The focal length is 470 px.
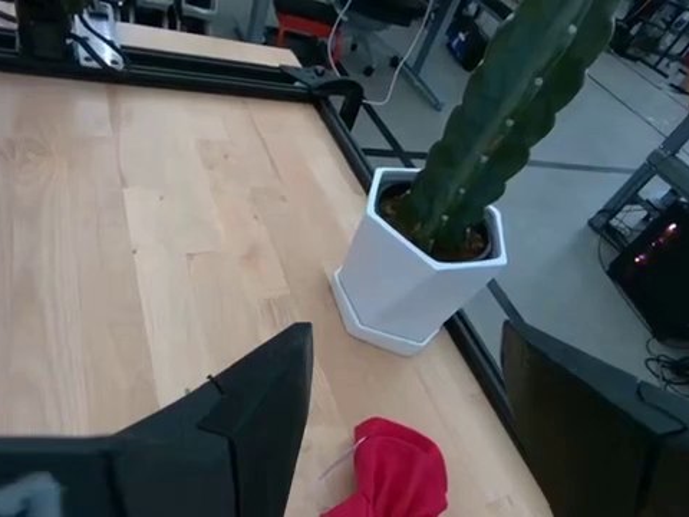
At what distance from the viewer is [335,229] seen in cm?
56.9

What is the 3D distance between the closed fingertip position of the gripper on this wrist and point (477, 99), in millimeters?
276

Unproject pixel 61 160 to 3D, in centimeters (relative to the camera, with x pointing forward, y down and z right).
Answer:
(49.9, -10.4, -29.9)

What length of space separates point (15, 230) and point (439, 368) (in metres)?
0.418

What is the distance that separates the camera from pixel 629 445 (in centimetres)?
6.0

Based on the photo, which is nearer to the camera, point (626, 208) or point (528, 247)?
point (528, 247)

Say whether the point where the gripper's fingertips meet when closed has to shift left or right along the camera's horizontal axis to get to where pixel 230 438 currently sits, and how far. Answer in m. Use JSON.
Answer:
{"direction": "left", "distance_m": 0.029}

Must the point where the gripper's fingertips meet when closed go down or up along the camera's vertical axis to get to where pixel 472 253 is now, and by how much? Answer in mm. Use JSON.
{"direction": "up", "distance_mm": 24}

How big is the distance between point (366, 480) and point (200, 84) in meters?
0.580

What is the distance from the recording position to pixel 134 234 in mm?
463

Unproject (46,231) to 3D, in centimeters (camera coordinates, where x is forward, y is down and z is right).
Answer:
(43.3, -2.4, -27.3)

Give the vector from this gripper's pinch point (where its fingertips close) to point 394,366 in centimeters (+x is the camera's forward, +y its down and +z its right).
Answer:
(34.6, 8.7, 3.5)

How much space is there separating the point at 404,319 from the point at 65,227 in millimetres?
328

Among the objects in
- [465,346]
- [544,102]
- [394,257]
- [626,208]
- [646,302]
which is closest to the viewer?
[544,102]

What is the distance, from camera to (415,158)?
2.621 meters

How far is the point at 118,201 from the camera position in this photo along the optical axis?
19.12 inches

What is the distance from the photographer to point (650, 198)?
2.604m

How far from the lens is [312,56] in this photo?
2.942m

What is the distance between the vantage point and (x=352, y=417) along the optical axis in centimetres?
40.2

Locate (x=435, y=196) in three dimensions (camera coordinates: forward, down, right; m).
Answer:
(0.385, -0.052, 0.076)

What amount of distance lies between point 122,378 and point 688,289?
2391 mm

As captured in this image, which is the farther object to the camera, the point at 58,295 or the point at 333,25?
the point at 333,25

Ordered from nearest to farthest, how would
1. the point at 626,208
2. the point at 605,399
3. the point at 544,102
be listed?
1. the point at 605,399
2. the point at 544,102
3. the point at 626,208

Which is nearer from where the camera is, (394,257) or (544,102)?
(544,102)

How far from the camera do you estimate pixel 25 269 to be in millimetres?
400

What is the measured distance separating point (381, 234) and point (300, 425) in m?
0.298

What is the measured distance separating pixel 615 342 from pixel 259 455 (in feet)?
7.648
